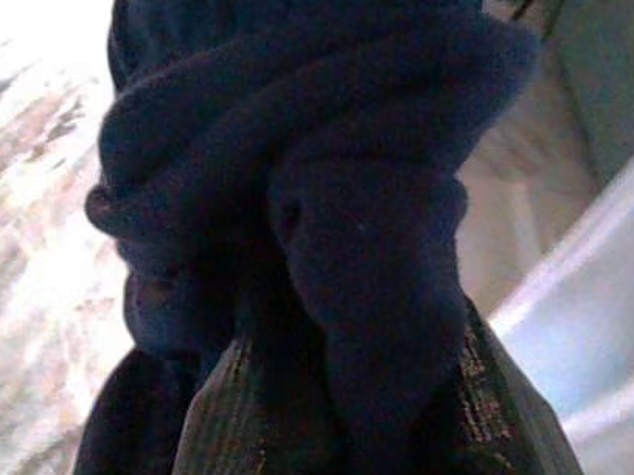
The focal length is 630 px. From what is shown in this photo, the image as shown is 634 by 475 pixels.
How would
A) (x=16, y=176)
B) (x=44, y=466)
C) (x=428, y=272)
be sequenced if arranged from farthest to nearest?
1. (x=16, y=176)
2. (x=44, y=466)
3. (x=428, y=272)

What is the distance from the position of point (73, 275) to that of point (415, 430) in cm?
90.5

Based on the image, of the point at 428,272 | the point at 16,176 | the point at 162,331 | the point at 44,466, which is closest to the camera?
the point at 428,272

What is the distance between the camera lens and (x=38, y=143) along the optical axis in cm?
103.4

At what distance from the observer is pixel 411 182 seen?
2.55 inches

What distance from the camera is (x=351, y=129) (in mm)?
67

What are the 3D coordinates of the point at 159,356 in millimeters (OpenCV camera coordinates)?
(-26, 20, 103)

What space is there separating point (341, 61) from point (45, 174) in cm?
102.9

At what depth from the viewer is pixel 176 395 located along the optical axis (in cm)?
11.0

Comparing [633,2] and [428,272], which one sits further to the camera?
[633,2]

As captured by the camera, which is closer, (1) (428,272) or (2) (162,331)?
(1) (428,272)

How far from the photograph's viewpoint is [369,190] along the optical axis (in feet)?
0.208

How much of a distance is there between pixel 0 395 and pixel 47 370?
62 mm

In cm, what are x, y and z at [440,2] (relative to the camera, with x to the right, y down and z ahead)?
(1.3, -2.5, 6.9)

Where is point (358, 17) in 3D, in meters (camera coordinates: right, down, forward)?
(0.004, -0.024, 0.069)

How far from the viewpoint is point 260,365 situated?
0.063 m

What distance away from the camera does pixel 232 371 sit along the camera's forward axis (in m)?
0.064

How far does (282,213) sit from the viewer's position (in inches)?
2.67

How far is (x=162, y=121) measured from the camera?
79mm

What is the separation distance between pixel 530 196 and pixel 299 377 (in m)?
1.066

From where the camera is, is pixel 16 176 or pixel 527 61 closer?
pixel 527 61

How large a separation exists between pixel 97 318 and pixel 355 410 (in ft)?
2.809

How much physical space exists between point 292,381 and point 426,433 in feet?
0.046
